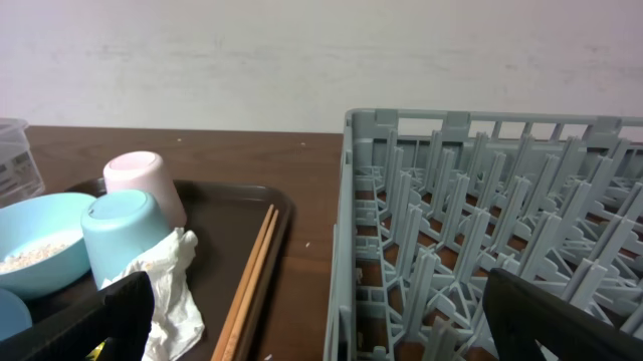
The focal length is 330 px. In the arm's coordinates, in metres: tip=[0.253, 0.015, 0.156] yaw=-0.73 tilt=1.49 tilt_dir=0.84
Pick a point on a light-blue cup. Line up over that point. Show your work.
Light-blue cup: pixel (124, 222)
Going straight down, the gripper lands: below the picture
Offset right in the picture: about -0.152 m
Offset up in the picture: about 0.134 m
Picture right, in the arm's axes = (cos(yaw), sin(yaw)) = (cos(-0.73), sin(-0.73)) = (0.745, -0.667)
Picture up, in the arm's axes = (-sin(yaw), cos(yaw)) = (0.667, 0.745)
Move = offset right * picture right + offset up * picture up = -0.152 * (0.745, -0.667) + 0.134 * (0.667, 0.745) = (-0.024, 0.201) m
Target = tip + move = (0.253, 0.015) + (-0.024, 0.201) = (0.229, 0.216) m
Length of the move = sqrt((-0.024)^2 + 0.201^2) = 0.202 m
Lined up before the move (within 0.02 m)? 0.202 >= 0.02, so no
